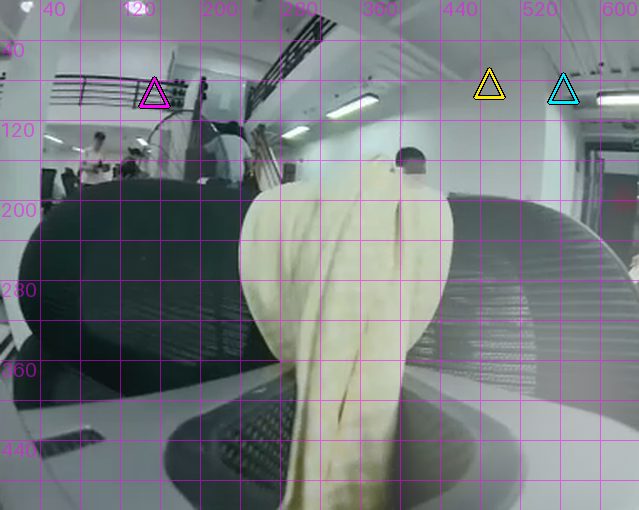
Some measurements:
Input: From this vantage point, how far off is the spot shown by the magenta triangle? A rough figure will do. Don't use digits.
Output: five hundred twenty-six centimetres
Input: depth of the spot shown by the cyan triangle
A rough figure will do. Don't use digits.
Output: one hundred seventy-nine centimetres
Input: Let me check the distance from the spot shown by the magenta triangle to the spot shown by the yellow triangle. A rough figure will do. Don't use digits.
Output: seven hundred sixteen centimetres
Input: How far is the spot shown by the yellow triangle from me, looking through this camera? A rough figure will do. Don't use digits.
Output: two hundred three centimetres
